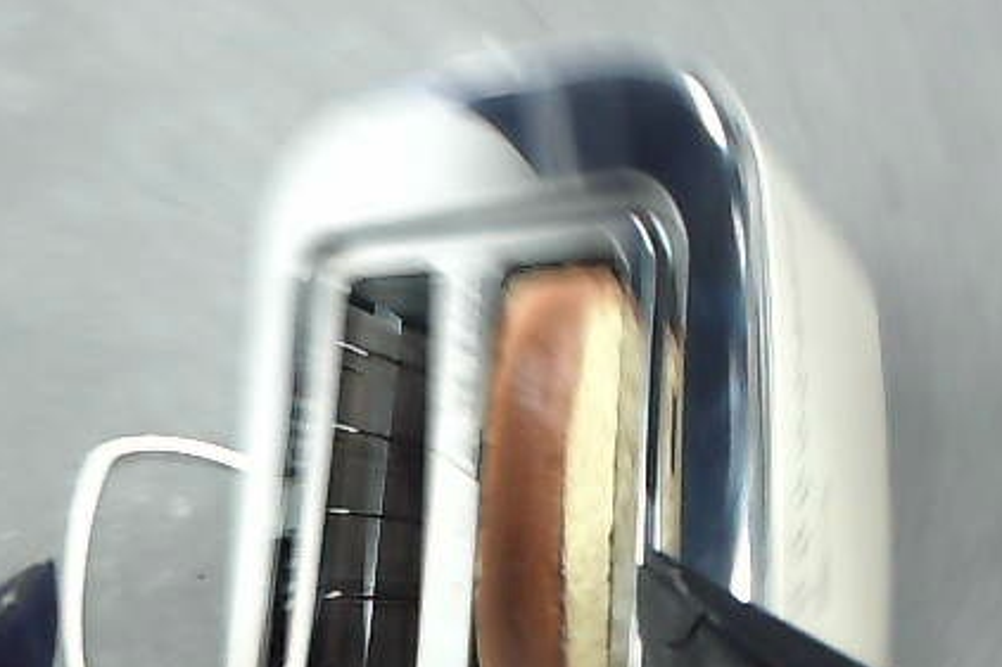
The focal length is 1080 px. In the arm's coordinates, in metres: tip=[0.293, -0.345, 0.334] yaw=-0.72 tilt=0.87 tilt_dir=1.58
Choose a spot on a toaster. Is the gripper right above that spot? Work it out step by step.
Toaster: pixel (817, 399)
Going straight down, the gripper lands at: (926, 625)
Error right in the picture ≈ 0.003 m
Error up in the picture ≈ 0.060 m
Picture right, in the arm's axes = (cos(yaw), sin(yaw)) = (cos(-0.72), sin(-0.72)) = (0.752, -0.659)
Picture up, in the arm's axes = (-sin(yaw), cos(yaw)) = (0.659, 0.752)
Move = error right · picture right + error up · picture up = 0.003 · (0.752, -0.659) + 0.060 · (0.659, 0.752) = (0.042, 0.043) m
New position = tip + move = (0.293, -0.345) + (0.042, 0.043) = (0.335, -0.302) m
Length of the move = √(0.042² + 0.043²) = 0.060 m
Lined up (within 0.02 m)? 0.060 ≥ 0.02, so no
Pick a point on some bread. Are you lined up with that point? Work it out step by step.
Bread: pixel (556, 502)
Going straight down, the gripper lands at: (926, 625)
Error right in the picture ≈ -0.027 m
Error up in the picture ≈ 0.024 m
Picture right, in the arm's axes = (cos(yaw), sin(yaw)) = (cos(-0.72), sin(-0.72)) = (0.752, -0.659)
Picture up, in the arm's axes = (-sin(yaw), cos(yaw)) = (0.659, 0.752)
Move = error right · picture right + error up · picture up = -0.027 · (0.752, -0.659) + 0.024 · (0.659, 0.752) = (-0.004, 0.036) m
New position = tip + move = (0.293, -0.345) + (-0.004, 0.036) = (0.289, -0.309) m
Length of the move = √((-0.004)² + 0.036²) = 0.036 m
Lined up (within 0.02 m)? 0.036 ≥ 0.02, so no
